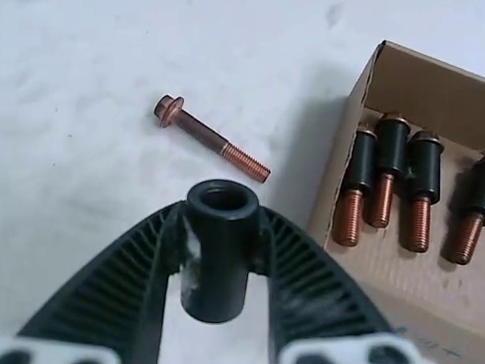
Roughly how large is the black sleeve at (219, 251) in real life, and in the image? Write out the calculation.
True size ≈ 4.1 cm
Edges: (214, 323), (225, 180)
Size in pixels = sqrt((225 - 214)^2 + (323 - 180)^2) = 143 px
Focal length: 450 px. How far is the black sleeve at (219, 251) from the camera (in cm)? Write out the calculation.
Depth = focal length * true size / size in pixels = 450 * 4.1 / 143 = 12.9 cm
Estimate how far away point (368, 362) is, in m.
0.08
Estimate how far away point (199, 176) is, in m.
0.26
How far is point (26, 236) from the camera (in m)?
0.22
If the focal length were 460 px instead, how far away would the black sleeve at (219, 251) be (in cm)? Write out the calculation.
Depth = focal length * true size / size in pixels = 460 * 4.1 / 143 = 13.2 cm
